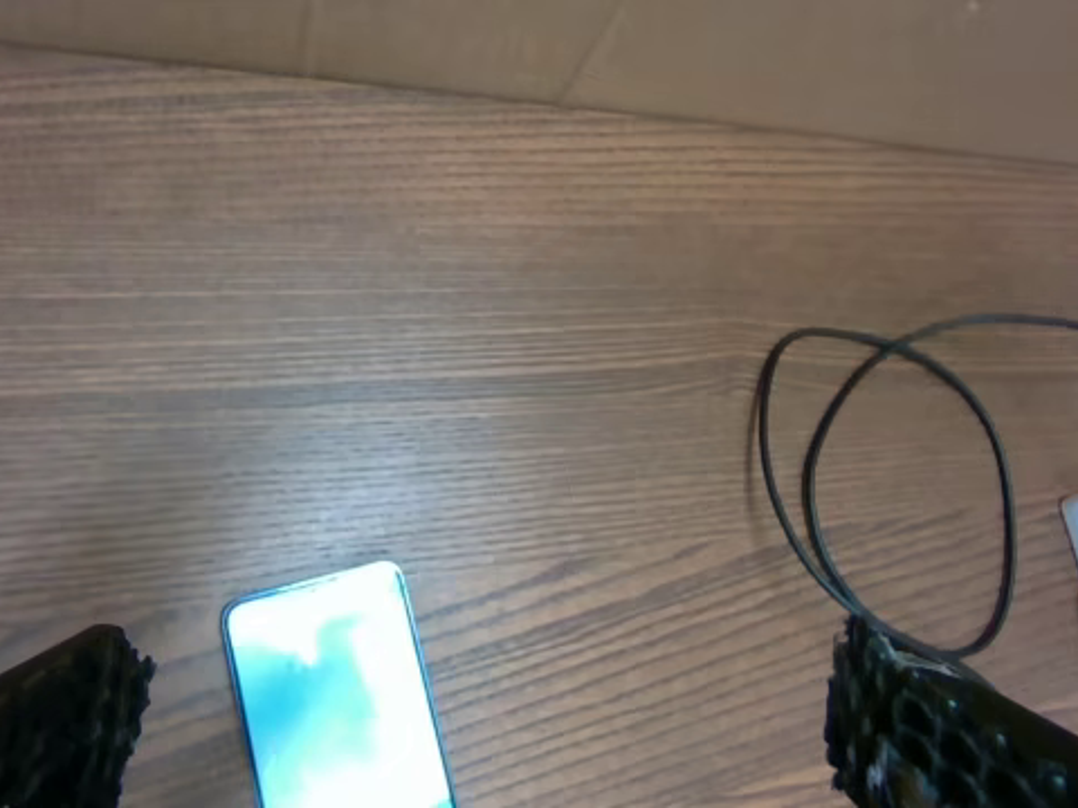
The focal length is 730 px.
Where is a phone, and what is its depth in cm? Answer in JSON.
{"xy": [320, 636], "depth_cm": 30.1}
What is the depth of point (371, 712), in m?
0.30
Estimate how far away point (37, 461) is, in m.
0.29
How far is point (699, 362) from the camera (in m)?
0.41
